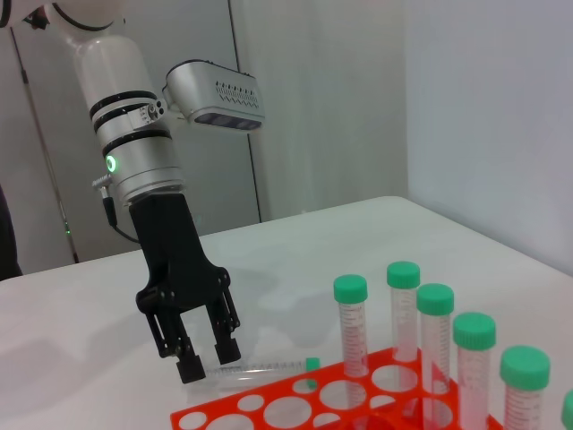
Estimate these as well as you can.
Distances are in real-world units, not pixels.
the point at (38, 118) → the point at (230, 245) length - 1559 mm.
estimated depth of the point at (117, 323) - 603 mm.
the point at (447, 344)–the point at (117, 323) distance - 389 mm.
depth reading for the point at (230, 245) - 790 mm.
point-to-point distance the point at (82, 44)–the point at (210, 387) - 312 mm.
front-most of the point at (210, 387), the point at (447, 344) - The point at (447, 344).
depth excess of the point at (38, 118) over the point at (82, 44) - 1579 mm.
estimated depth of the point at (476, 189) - 739 mm.
